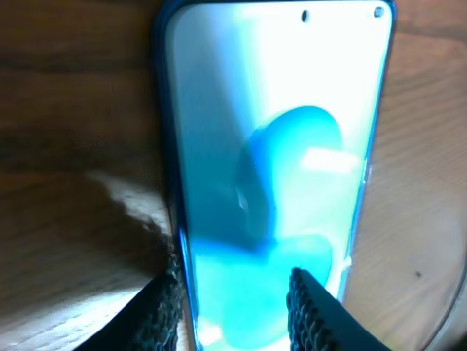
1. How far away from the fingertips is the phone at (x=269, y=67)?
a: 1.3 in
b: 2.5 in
b
